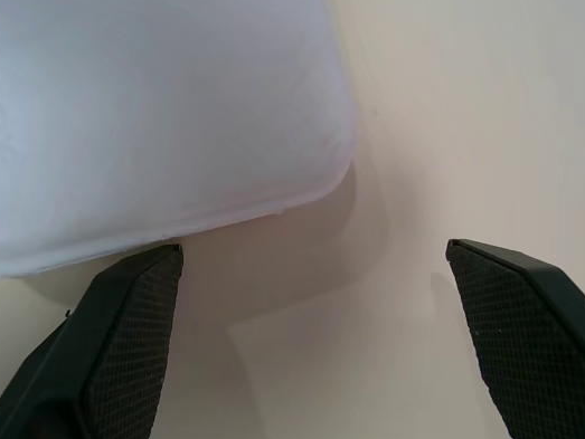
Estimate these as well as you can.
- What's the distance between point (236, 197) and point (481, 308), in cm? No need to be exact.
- Around 5 cm.
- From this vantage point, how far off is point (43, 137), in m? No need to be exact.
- Around 0.07 m.
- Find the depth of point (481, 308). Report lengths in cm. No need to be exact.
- Around 9 cm.
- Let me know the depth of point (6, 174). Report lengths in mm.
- Around 72 mm.
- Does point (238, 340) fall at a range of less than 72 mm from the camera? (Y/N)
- N.
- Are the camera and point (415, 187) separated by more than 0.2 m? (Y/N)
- N.
